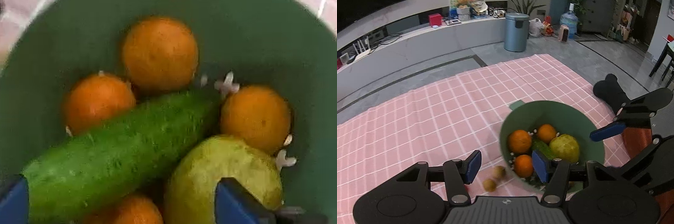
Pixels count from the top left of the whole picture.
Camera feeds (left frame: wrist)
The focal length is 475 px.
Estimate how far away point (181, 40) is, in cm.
27.1
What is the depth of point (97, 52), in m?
0.29
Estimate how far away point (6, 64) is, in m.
0.23
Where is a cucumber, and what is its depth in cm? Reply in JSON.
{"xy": [118, 157], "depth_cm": 21.7}
